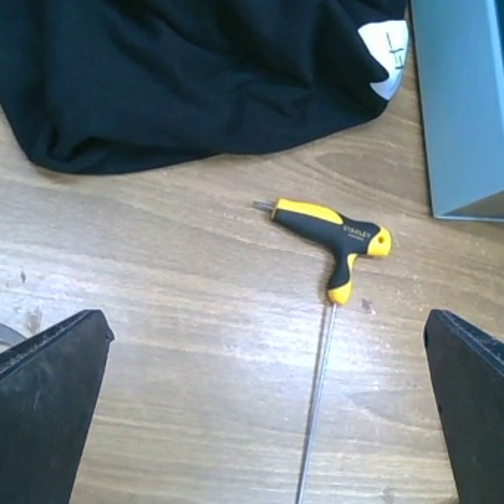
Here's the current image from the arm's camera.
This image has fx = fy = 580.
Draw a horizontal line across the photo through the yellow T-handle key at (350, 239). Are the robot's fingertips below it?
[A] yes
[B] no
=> [A] yes
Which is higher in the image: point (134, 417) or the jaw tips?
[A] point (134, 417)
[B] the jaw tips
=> [B] the jaw tips
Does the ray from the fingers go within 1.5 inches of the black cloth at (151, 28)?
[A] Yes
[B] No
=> [B] No
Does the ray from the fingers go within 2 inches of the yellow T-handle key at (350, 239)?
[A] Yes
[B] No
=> [B] No
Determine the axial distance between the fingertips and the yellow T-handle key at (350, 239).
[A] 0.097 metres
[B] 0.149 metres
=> [B] 0.149 metres
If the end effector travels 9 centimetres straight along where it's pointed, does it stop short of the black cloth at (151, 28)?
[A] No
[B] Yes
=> [B] Yes
